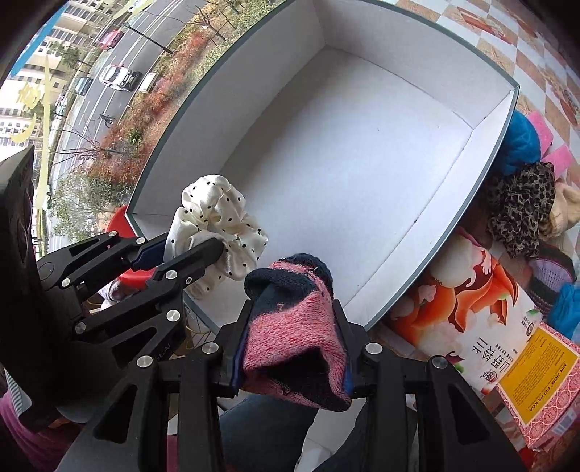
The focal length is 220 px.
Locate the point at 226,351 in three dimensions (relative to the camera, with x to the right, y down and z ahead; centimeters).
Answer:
(-2.5, 3.9, 7.6)

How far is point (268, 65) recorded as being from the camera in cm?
14.9

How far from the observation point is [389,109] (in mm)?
178

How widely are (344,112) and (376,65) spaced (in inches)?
2.91

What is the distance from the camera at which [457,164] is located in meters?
0.16

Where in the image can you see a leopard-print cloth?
[522,203]

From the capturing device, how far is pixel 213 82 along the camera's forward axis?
127 millimetres

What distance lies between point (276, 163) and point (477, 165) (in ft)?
0.68

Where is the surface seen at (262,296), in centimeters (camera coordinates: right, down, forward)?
(-1.3, 2.2, 9.8)

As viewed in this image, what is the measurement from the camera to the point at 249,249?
151mm

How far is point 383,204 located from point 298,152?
0.10 m

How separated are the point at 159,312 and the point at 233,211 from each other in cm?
8.2

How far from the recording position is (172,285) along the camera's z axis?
0.339 ft

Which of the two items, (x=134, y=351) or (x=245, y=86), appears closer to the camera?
(x=134, y=351)

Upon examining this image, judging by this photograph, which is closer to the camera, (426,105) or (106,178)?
(426,105)

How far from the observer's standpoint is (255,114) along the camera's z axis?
193 mm

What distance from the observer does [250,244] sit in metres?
0.15
